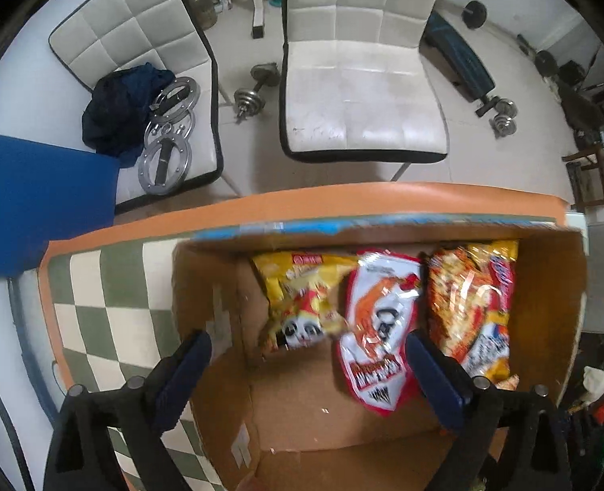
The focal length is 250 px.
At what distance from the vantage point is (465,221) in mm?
109

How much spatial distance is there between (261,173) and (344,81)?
1.626 ft

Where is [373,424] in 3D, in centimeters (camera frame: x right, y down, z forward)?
(7.9, 19.7, 21.1)

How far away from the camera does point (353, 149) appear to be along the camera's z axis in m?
0.521

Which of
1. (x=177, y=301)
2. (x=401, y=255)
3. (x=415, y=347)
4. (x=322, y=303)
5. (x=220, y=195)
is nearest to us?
(x=415, y=347)

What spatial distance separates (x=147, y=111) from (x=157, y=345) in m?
0.601

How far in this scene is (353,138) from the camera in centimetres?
51.9

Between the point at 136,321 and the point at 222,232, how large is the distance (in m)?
0.212

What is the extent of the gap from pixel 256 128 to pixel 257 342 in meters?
0.925

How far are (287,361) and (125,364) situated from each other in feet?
0.712

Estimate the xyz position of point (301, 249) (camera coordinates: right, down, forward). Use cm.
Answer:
(0.0, 0.3, 18.5)

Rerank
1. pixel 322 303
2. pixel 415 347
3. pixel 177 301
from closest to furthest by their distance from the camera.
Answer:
1. pixel 415 347
2. pixel 177 301
3. pixel 322 303

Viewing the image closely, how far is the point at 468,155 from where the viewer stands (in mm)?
917

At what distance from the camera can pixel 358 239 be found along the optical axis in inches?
5.99

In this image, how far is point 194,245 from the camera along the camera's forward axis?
0.120m

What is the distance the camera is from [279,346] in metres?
0.175

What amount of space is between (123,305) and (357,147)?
530 mm

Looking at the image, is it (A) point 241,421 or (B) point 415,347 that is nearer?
(B) point 415,347

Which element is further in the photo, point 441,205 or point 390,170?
point 390,170

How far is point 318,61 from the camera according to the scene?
521mm

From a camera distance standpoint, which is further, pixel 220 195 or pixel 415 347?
pixel 220 195

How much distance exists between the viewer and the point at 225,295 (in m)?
0.182

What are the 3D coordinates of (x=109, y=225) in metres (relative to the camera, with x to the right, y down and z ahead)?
(-0.495, -0.059, 0.489)
